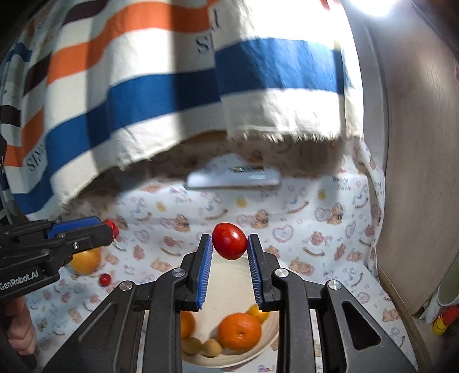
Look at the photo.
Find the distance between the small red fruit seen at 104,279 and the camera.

I'd say 23.8 cm.

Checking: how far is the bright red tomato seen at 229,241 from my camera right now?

Close to 11.6 cm.

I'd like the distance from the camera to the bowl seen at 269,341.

Close to 13.7 cm.

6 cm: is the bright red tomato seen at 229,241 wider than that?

no

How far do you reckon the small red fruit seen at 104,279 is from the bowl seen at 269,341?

approx 29.3 cm

